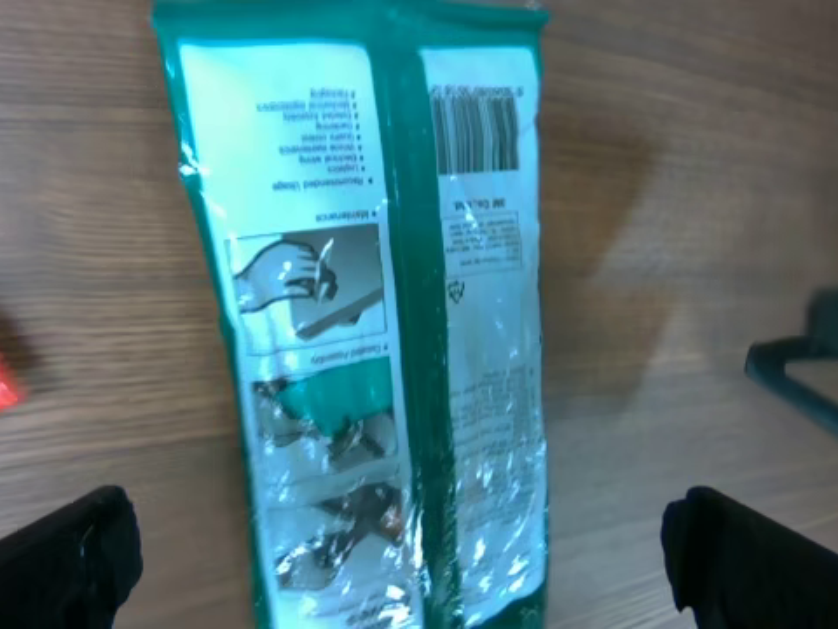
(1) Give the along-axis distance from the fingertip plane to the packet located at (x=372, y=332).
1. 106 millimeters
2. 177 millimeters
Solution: 1.
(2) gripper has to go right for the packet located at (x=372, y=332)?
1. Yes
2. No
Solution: 2.
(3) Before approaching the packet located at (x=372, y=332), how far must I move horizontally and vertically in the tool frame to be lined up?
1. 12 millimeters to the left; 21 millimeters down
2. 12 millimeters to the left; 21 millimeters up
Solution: 1.
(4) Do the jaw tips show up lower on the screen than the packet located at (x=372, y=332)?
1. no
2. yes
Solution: 2.
